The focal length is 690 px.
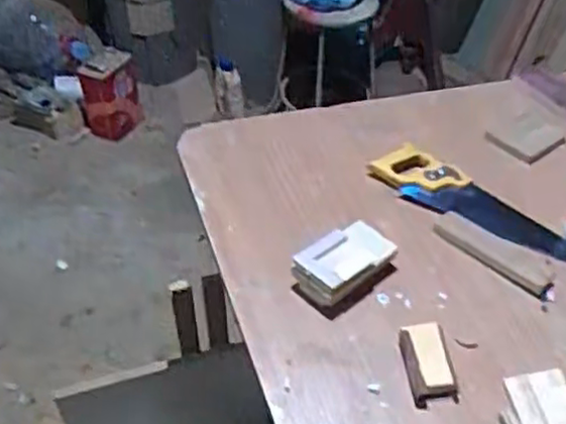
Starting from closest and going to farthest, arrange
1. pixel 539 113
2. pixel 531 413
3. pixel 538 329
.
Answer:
pixel 531 413 < pixel 538 329 < pixel 539 113

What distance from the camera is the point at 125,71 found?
2167mm

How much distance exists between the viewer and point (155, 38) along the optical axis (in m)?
2.35

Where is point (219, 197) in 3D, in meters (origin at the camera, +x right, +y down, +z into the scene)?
(-0.091, -0.019, 1.036)

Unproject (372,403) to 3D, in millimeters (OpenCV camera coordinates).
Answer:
(110, 235, 821)

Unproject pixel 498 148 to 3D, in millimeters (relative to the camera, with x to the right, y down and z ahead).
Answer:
(375, -109, 1187)

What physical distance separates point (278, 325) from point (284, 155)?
1.227 feet

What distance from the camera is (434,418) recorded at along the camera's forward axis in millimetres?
806

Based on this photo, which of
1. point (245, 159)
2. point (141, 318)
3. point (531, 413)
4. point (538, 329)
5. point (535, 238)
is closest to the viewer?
point (531, 413)

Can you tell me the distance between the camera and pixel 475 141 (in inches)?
47.45

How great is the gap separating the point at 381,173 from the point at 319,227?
159mm

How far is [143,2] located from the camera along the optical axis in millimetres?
2291

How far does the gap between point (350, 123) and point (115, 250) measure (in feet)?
3.11

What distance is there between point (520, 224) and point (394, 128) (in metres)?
0.30

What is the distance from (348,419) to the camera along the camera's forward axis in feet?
2.65

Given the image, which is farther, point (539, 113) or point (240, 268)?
point (539, 113)

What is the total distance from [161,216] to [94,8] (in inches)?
30.55

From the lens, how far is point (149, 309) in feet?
6.06

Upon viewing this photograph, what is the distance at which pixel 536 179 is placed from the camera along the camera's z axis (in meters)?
1.19

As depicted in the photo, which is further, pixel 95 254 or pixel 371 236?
pixel 95 254

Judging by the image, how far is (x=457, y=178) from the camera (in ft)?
3.63

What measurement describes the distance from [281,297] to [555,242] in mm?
423

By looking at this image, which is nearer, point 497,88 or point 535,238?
point 535,238
